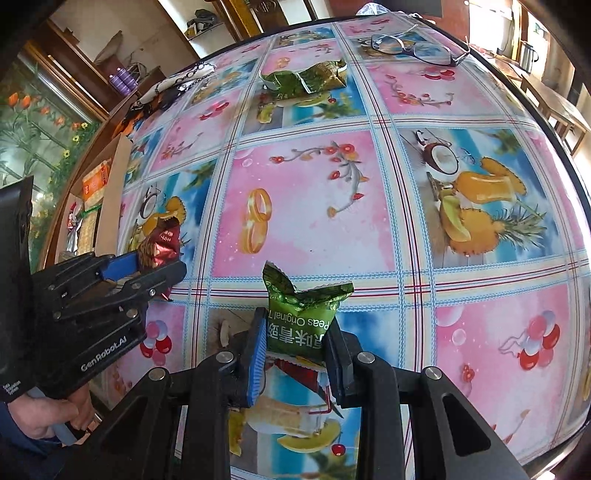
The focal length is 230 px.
Is the brown packet @ (163, 240) nearer to the point the photo was taken from than the small green pea-snack packet @ (303, 314)? Format: JSON Answer: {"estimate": false}
Along the viewing direction, how far away is the point at (334, 165) in cm? No need to be exact. Format: JSON Answer: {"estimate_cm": 16}
In this picture, how far from the camera is the point at (111, 226) in cm? No need to be exact. Format: JSON Answer: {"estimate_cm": 22}
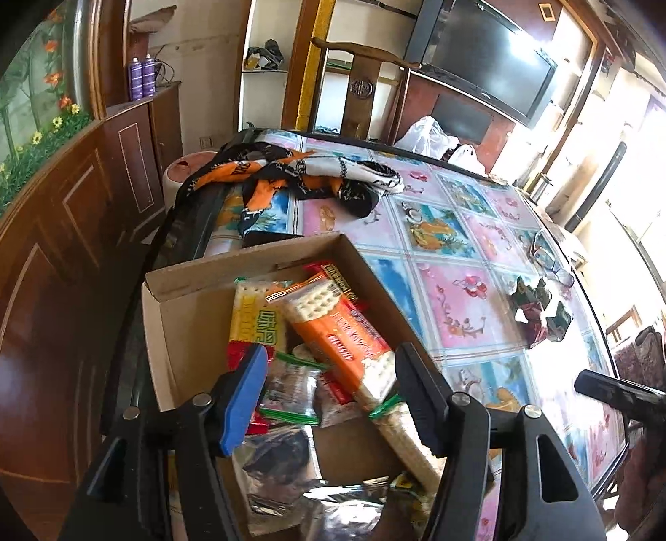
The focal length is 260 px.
Is the yellow cracker pack @ (255, 321) nearer to the point the photo was taken from than the point at (419, 297)? Format: JSON Answer: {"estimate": true}
Along the viewing direction, how far away is the open cardboard box @ (173, 316) in cm? No need to be exact. Format: JSON Answer: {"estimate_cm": 20}
In this picture, how far from the camera is the orange cracker pack @ (337, 333) in cm? No need to be exact. Format: JSON Answer: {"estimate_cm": 19}
